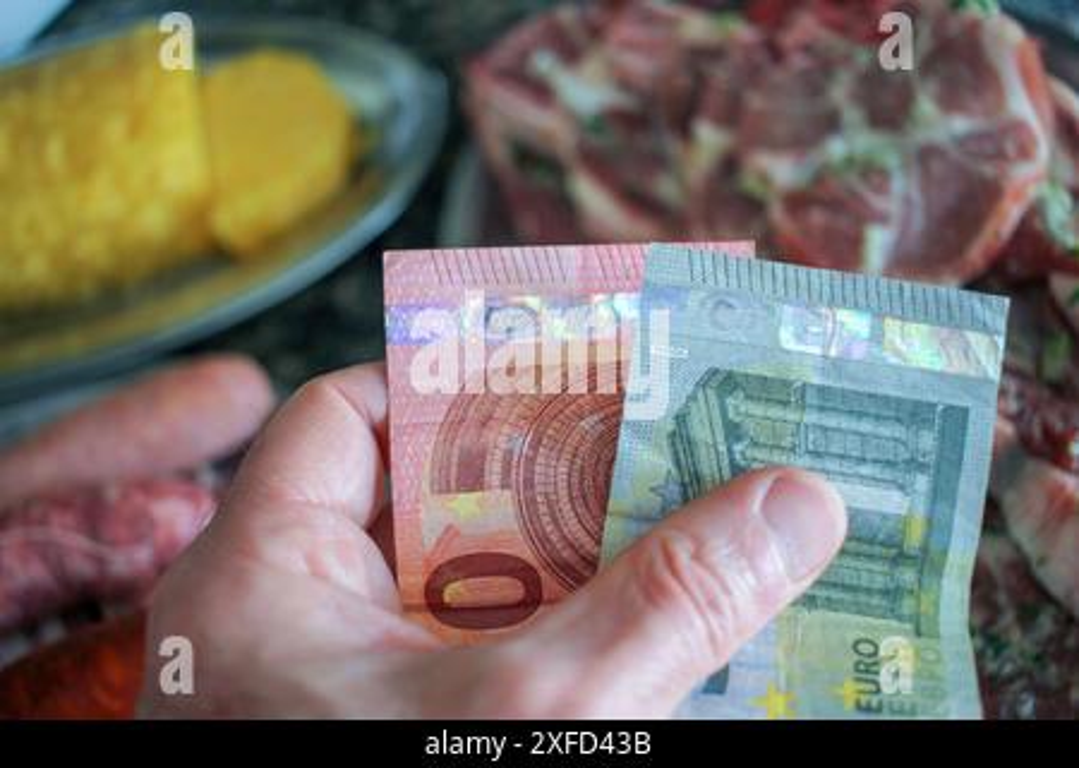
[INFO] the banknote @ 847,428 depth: 13.1 in
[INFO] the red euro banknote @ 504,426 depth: 13.5 in
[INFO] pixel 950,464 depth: 13.2 in
